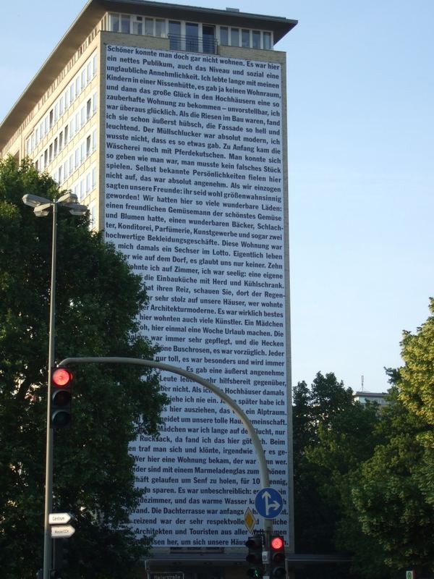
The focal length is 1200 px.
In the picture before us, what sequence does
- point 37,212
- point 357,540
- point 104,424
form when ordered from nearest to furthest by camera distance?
point 37,212 < point 104,424 < point 357,540

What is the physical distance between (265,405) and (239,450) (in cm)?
358

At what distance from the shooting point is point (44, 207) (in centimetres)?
3428

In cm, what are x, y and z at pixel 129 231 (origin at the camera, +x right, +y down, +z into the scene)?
(-564, -369, 7719)

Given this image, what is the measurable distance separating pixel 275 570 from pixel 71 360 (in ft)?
22.0

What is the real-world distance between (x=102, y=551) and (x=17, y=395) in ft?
22.1

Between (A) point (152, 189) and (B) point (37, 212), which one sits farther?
(A) point (152, 189)

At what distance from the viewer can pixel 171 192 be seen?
258 feet

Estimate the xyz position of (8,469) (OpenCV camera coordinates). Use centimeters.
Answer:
(-736, 634, 4241)

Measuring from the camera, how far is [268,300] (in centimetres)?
7988

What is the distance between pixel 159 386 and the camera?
162 feet

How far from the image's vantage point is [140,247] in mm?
77250

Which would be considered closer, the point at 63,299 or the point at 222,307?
the point at 63,299

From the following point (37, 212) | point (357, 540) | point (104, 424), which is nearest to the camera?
point (37, 212)

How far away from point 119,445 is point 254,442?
17641 millimetres

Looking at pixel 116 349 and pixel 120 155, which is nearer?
pixel 116 349

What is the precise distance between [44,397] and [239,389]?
34.5m

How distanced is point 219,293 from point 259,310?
119 inches

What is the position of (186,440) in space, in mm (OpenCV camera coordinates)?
(-1945, 9543, 76125)

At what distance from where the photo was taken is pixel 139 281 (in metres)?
49.6

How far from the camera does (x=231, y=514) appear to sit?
7644 cm

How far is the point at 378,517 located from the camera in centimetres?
4791

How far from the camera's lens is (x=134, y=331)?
49.2 meters
